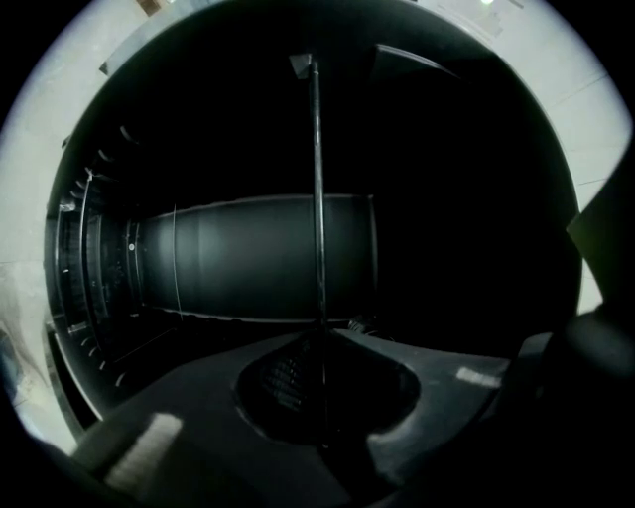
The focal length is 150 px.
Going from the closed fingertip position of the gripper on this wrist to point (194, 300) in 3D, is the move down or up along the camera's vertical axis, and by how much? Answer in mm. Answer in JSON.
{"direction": "down", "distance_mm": 58}

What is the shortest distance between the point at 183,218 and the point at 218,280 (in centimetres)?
19.1

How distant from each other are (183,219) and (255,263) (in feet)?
0.777

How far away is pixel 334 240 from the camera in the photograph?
0.303 m

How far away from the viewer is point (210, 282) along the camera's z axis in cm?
29.8

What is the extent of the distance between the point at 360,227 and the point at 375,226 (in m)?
0.033

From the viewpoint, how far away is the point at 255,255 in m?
0.300

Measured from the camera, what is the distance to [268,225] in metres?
0.299

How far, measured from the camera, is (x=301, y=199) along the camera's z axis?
300 mm

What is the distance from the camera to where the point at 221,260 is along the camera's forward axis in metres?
0.299

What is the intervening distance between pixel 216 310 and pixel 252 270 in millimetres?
135

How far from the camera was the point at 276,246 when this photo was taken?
300 mm

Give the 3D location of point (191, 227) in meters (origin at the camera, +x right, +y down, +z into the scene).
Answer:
(-0.308, -0.065, 0.299)

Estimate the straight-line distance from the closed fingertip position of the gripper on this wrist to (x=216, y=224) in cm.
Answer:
32.7

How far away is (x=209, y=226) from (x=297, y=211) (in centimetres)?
20.8

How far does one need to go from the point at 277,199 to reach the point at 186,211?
24.8cm

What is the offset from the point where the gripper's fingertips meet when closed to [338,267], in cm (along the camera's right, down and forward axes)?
(3.4, -2.6, 19.3)

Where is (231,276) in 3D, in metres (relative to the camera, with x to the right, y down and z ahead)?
(-0.189, 0.048, 0.299)

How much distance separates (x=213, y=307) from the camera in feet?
0.970

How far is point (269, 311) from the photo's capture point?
0.976ft

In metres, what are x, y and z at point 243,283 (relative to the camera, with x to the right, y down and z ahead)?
(-0.160, 0.062, 0.299)
